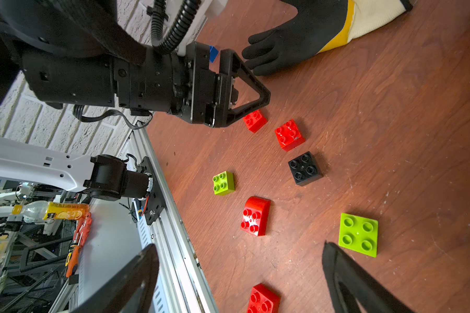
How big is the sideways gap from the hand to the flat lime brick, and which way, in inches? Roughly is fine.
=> Right: 5 inches
